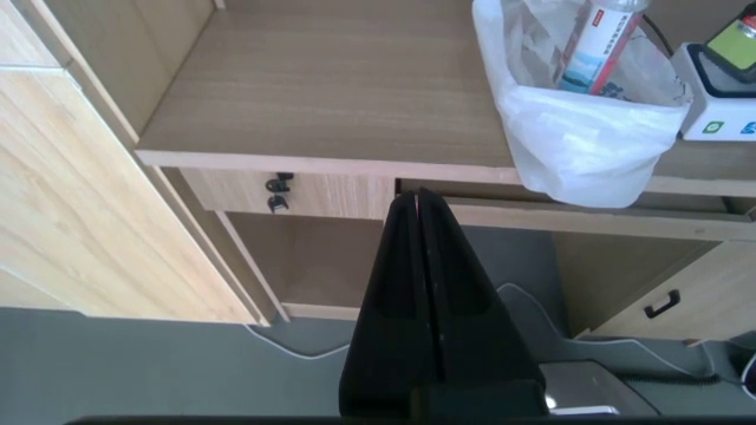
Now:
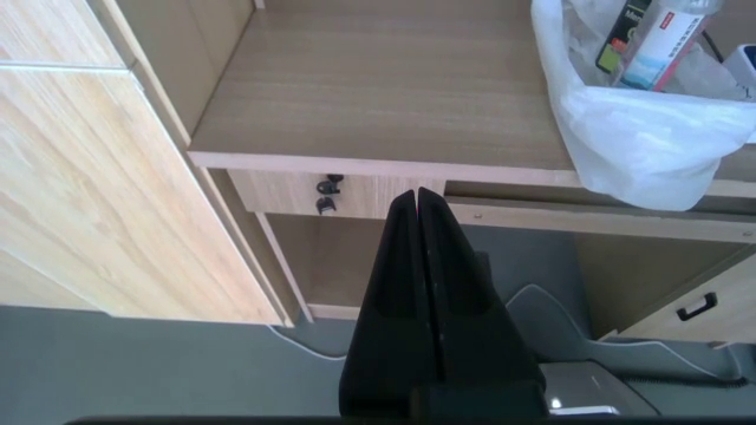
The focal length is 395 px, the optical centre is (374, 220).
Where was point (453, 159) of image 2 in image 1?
[396, 157]
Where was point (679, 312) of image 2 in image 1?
[646, 309]
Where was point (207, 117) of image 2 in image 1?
[158, 116]
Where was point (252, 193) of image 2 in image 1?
[207, 191]
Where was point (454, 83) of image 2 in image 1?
[406, 81]
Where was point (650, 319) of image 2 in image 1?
[619, 317]
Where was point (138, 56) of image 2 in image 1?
[74, 54]
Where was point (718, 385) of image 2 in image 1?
[691, 382]
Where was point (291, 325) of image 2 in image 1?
[267, 324]
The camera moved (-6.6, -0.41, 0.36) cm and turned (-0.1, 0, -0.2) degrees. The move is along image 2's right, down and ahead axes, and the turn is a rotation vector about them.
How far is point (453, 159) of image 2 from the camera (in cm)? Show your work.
Match in image 1: (396, 157)
Lens distortion: small
Corrected for the turn = (396, 157) rotated by (0.1, 0, 0.2) degrees = (396, 156)
Parallax in x = 396 - 453 = -57 px
Pixels from centre = 396 - 374 = 22 px
Depth = (focal length * move right - pixels from centre * move ahead) / parallax = (395 * (-6.6) - 22 * 0.36) / (-57) = (-2607 - 7.92) / (-57) = -2614.92 / (-57) = 45.9 cm
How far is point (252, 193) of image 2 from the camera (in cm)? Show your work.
Match in image 1: (207, 191)
Lens distortion: small
Corrected for the turn = (207, 191) rotated by (0.1, 0, 0.2) degrees = (207, 190)
Parallax in x = 207 - 252 = -45 px
Pixels from centre = 207 - 374 = -167 px
Depth = (focal length * move right - pixels from centre * move ahead) / parallax = (395 * (-6.6) - (-167) * 0.36) / (-45) = (-2607 - (-60.12)) / (-45) = -2546.88 / (-45) = 56.6 cm
